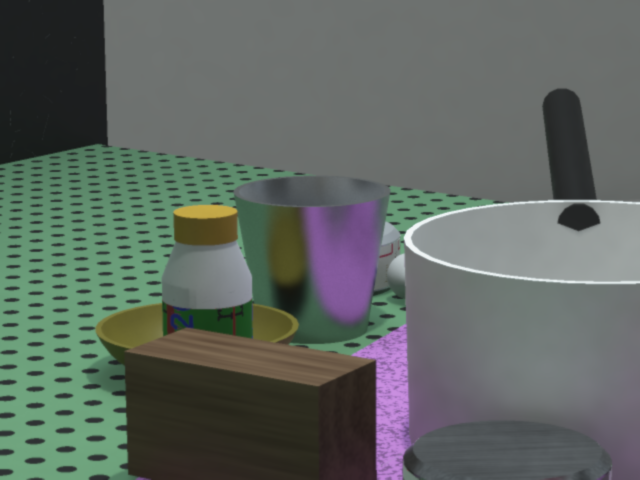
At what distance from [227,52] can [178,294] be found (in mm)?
3654

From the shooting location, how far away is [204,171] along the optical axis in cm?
164.7

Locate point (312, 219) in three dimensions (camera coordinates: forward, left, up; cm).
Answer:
(113.9, 0.4, 1.1)

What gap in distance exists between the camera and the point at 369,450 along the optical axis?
36.53 inches

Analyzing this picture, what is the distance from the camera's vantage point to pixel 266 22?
4636 millimetres

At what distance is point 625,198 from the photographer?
500.2cm

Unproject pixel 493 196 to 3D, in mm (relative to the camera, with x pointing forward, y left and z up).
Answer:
(4894, -396, 99)

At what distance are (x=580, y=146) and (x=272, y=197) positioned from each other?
0.184 metres

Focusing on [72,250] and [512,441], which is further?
[72,250]

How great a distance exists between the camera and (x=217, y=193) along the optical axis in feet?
5.135

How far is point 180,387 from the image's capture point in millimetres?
927

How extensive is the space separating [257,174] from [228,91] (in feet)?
9.921

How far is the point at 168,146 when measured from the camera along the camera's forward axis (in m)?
4.625

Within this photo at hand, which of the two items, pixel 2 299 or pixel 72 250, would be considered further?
pixel 72 250

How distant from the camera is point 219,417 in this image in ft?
3.012

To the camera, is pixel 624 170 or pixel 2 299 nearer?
pixel 2 299

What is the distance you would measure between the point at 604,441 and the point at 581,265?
0.168 metres

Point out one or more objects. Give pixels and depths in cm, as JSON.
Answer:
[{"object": "cup", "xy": [314, 250], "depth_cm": 114.6}]
